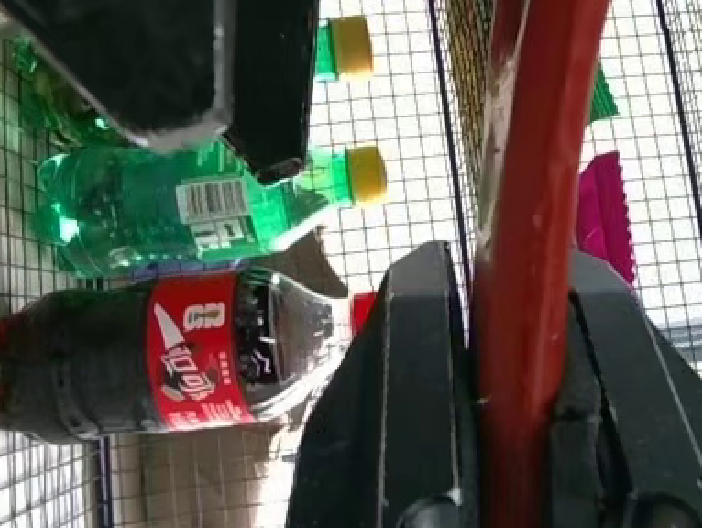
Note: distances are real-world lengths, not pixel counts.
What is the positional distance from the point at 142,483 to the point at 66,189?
0.172 meters

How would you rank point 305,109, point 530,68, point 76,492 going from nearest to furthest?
1. point 530,68
2. point 305,109
3. point 76,492

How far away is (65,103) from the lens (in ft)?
1.021

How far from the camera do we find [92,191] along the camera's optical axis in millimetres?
318

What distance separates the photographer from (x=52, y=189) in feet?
1.048

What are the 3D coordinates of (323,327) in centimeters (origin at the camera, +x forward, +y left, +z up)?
(27.8, 1.0, -2.3)

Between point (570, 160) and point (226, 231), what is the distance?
0.264 m

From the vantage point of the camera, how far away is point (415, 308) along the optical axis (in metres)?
0.077

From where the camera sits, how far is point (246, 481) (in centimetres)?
41.0

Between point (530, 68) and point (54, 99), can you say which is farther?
point (54, 99)

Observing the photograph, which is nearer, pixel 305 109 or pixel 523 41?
pixel 523 41

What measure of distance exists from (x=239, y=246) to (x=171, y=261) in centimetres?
3.1

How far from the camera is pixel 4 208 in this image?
0.298 meters

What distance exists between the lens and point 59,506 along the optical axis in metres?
0.331

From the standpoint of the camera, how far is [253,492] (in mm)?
408

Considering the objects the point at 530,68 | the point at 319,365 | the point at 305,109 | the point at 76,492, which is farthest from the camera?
the point at 76,492

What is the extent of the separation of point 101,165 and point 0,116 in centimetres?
4.3

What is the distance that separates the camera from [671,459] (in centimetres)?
6.0

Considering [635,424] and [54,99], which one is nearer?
[635,424]

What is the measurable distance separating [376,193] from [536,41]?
271 mm

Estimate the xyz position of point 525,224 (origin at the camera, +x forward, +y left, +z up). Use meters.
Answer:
(0.062, -0.015, 0.003)

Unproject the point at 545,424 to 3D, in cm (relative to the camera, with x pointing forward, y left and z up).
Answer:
(6.5, -1.8, -1.4)
